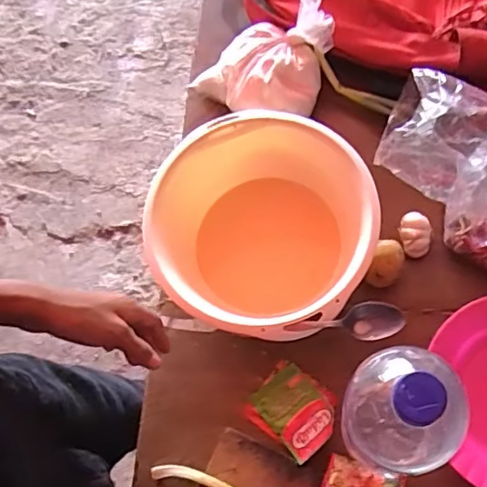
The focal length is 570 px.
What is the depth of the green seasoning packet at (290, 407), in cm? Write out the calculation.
Opposite edges: (263, 382), (328, 440)
Physical size ≈ 9.7 cm
Size in pixels = √((328 - 263)² + (440 - 382)²) = 87 px
Distance = focal length · physical size / size in pixels = 570 · 9.7 / 87 = 63.6 cm
